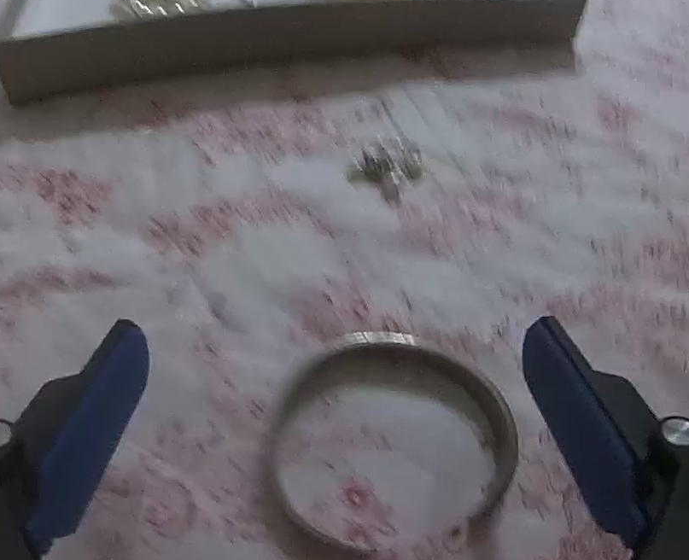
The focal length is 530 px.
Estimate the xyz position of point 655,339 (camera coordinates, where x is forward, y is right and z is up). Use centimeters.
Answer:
(16.4, 11.0, -2.5)

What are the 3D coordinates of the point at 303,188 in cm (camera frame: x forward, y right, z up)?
(19.0, -1.5, 3.4)

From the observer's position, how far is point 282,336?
155mm

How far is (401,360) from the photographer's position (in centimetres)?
15.4

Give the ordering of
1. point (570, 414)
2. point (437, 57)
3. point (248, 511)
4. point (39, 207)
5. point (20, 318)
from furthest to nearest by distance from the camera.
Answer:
point (437, 57)
point (39, 207)
point (20, 318)
point (248, 511)
point (570, 414)

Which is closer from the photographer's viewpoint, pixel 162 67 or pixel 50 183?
pixel 50 183

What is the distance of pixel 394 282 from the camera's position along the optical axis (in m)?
0.170

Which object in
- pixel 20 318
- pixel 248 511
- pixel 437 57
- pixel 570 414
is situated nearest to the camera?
pixel 570 414

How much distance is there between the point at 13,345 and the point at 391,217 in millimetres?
136

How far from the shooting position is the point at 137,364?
0.356 ft

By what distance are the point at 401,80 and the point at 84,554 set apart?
9.08 inches

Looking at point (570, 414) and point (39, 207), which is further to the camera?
point (39, 207)

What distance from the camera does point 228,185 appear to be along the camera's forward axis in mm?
187

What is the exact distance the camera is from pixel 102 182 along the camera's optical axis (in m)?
0.182

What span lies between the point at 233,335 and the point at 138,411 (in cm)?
3.7

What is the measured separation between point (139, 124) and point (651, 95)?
0.280m

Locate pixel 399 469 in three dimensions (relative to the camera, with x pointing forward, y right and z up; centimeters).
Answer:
(13.5, 1.5, -5.2)

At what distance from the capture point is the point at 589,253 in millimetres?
185

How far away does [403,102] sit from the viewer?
0.226 metres

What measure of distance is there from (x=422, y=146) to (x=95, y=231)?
0.435 feet

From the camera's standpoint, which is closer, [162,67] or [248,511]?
[248,511]

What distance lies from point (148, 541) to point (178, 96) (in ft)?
0.593

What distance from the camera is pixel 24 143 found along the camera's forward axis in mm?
189
